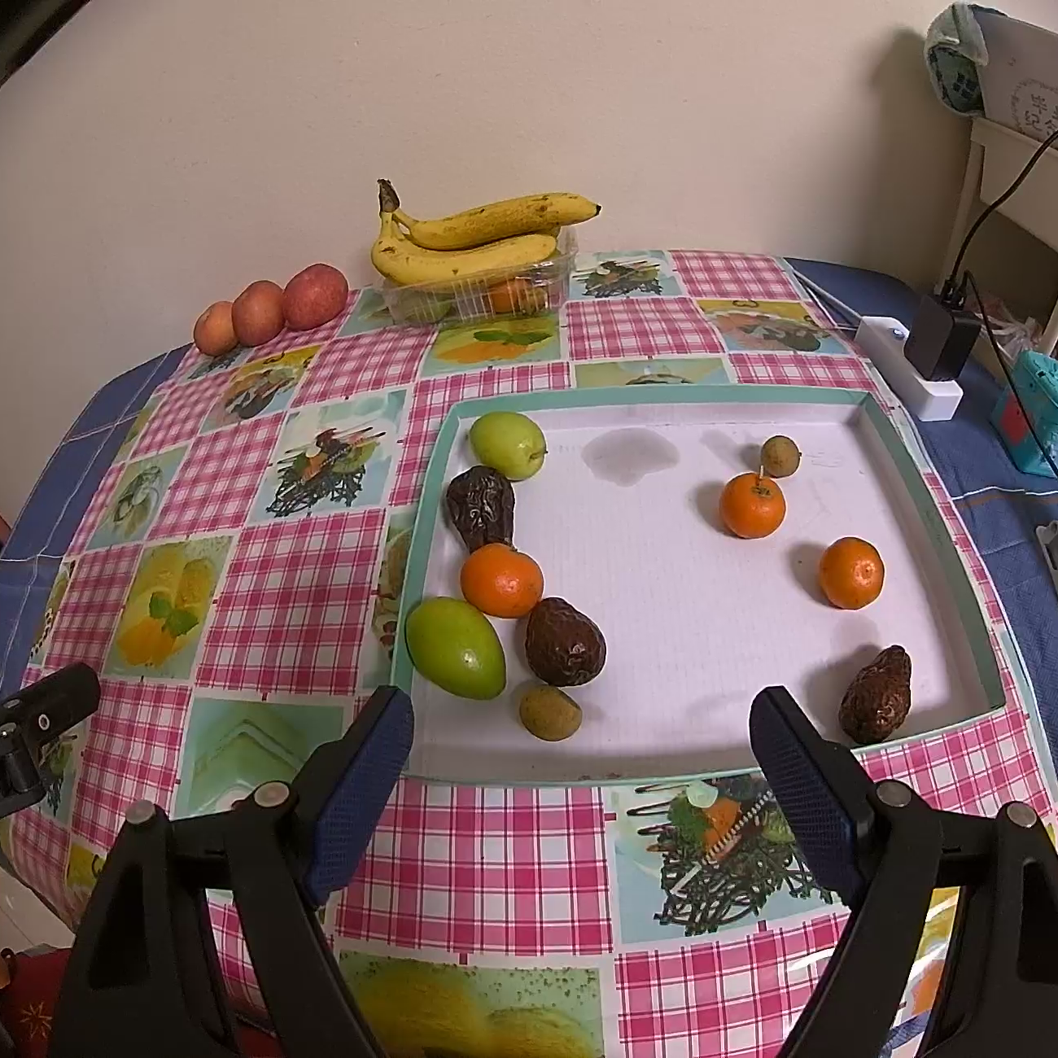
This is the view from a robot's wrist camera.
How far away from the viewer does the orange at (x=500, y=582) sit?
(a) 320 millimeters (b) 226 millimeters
b

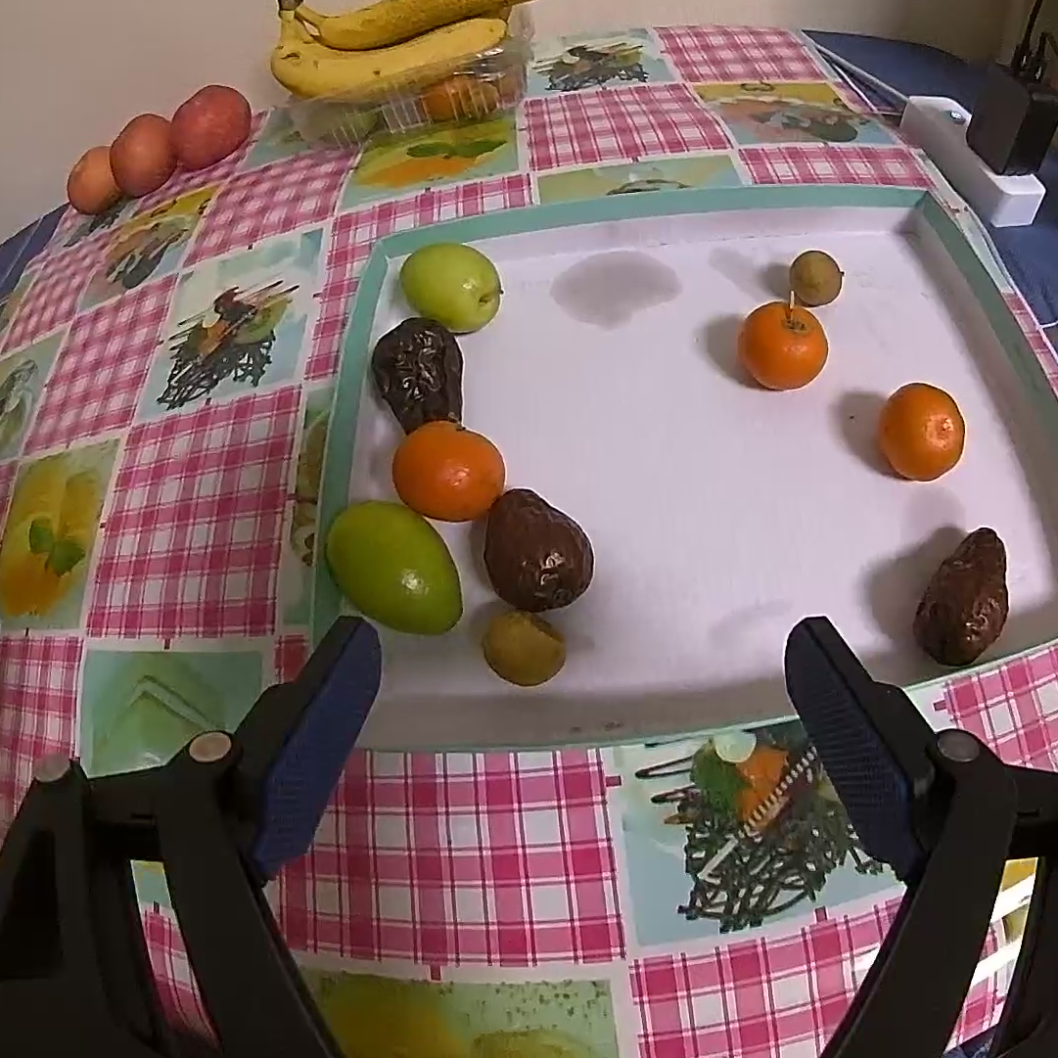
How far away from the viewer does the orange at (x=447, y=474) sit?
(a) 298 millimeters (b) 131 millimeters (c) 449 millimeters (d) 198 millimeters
d

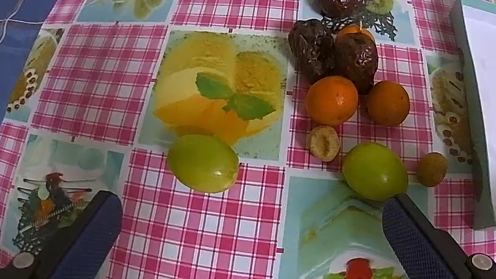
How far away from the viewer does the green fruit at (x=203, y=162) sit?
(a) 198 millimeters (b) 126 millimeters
a

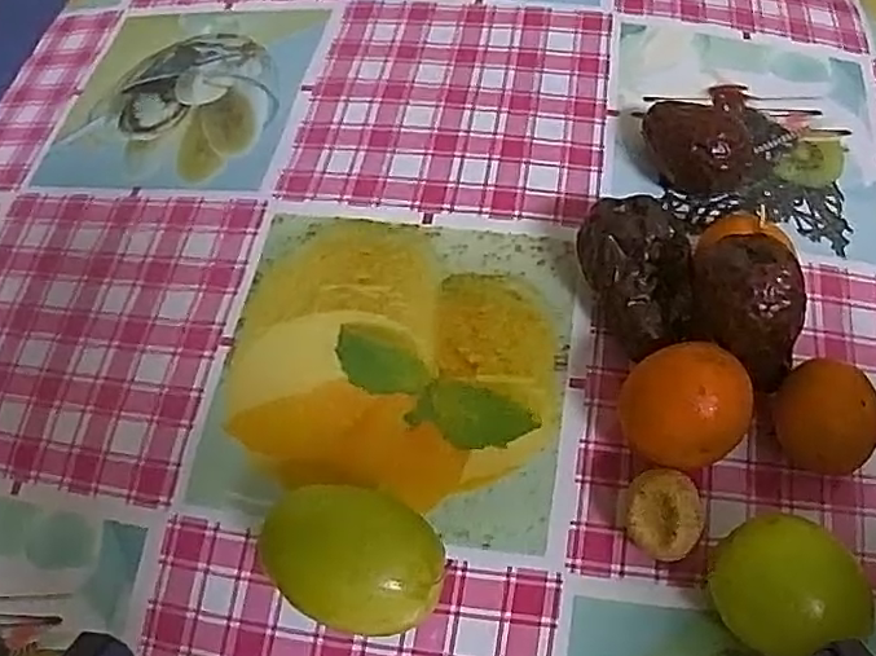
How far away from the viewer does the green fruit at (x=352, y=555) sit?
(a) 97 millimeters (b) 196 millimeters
b

